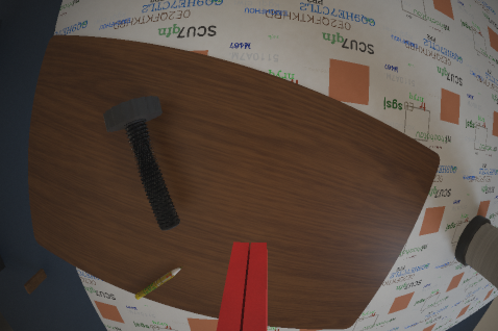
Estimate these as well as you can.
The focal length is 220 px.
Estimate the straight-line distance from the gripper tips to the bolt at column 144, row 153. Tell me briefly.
111 millimeters in a straight line.
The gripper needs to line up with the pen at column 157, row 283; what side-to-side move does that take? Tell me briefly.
Maybe 115 millimeters to the left.
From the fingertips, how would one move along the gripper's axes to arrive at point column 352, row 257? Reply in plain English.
105 millimeters to the right, 89 millimeters down and 90 millimeters forward, gripper frame.
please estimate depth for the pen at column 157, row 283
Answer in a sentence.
That's 204 millimeters.
